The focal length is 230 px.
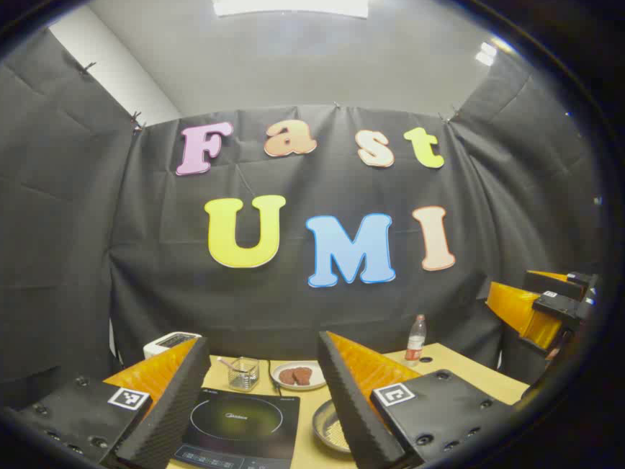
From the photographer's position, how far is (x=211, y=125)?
104.6 centimetres

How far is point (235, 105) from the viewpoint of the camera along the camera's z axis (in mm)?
2153

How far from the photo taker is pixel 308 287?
900mm

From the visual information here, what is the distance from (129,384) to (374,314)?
3.074ft

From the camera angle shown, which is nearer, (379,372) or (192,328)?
(379,372)

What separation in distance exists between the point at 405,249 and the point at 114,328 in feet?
4.733

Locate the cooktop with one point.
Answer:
[239, 431]

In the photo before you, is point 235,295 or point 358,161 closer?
point 235,295

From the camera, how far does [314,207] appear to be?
977 mm

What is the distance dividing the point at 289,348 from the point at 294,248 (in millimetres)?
475

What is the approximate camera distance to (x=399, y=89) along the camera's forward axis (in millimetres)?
1980

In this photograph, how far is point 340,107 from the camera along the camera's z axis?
1.131m

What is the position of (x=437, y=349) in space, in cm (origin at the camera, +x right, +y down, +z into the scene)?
(58.7, 54.5, 78.6)

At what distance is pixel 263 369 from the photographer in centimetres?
72.7

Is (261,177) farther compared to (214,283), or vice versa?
(261,177)

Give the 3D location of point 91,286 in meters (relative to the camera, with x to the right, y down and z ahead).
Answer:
(-0.935, 0.265, 0.625)

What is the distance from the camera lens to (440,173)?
1.035m

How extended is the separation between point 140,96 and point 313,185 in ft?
6.208
